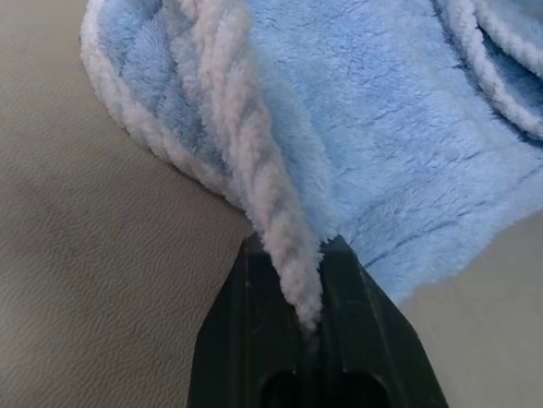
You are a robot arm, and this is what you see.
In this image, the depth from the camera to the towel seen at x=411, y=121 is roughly 4.7 inches.
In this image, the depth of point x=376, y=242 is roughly 4.0 inches.
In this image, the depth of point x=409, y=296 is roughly 4.3 inches.
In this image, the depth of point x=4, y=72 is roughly 3.9 inches.
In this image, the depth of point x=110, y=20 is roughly 4.1 inches.
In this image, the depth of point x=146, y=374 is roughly 3.3 inches.
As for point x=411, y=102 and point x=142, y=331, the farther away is point x=411, y=102.
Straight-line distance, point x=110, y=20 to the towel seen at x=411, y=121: 3.3 inches.
